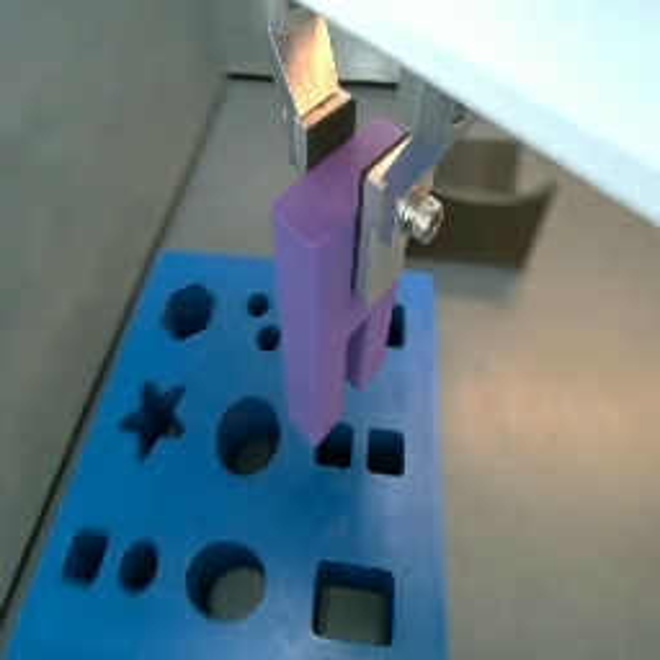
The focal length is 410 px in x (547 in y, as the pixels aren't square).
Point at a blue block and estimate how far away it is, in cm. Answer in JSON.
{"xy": [155, 529], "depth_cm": 23.8}
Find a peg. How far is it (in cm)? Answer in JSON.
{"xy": [323, 297], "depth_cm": 13.6}
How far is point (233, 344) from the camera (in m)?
0.298
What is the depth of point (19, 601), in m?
0.268
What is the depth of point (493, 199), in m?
0.347
